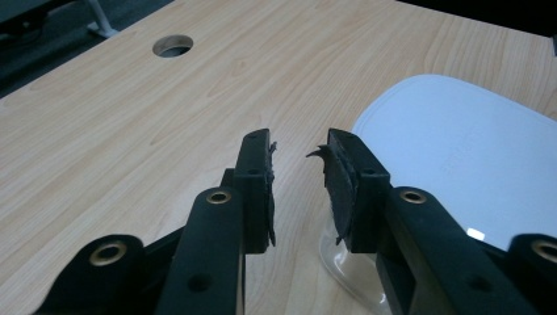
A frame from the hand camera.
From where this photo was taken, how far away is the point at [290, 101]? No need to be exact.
29 cm
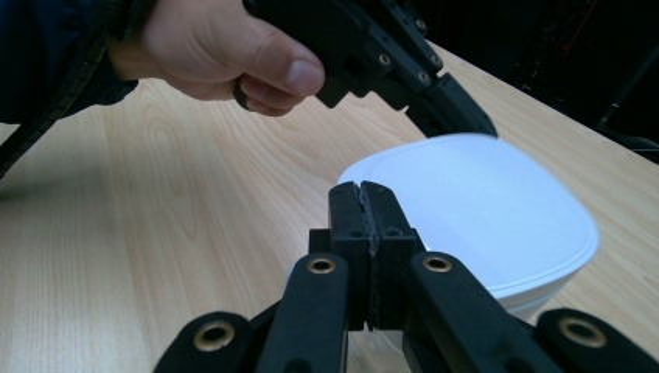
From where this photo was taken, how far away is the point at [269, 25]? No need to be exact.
15 cm
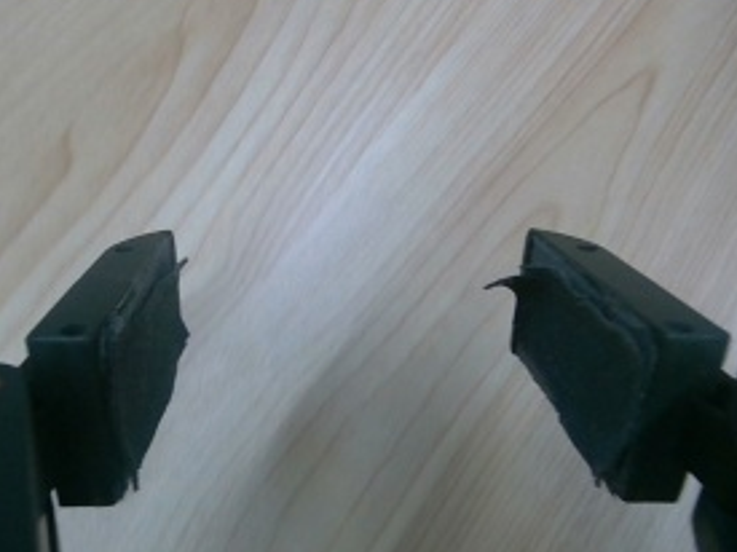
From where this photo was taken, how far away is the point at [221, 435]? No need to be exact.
13 cm
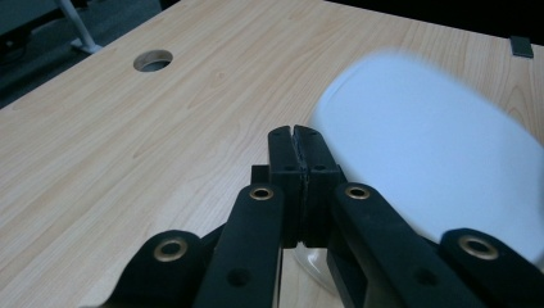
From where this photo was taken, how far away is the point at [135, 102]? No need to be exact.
31 cm
